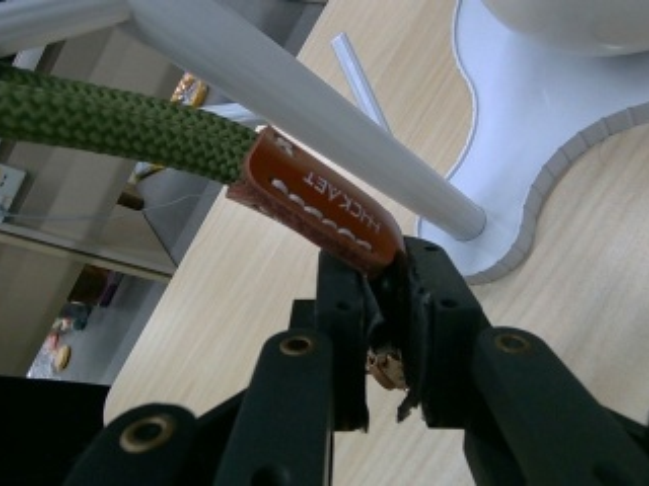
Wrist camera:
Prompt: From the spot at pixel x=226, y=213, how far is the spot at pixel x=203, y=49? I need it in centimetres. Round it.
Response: 30 centimetres

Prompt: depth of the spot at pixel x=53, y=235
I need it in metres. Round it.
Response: 1.49 metres

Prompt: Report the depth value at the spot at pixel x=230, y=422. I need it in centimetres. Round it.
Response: 7 centimetres

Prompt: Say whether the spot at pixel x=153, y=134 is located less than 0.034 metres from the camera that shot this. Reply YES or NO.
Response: NO

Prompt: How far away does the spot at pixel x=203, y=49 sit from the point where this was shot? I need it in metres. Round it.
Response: 0.11 metres

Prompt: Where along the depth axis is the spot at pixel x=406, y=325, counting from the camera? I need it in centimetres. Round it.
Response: 9 centimetres

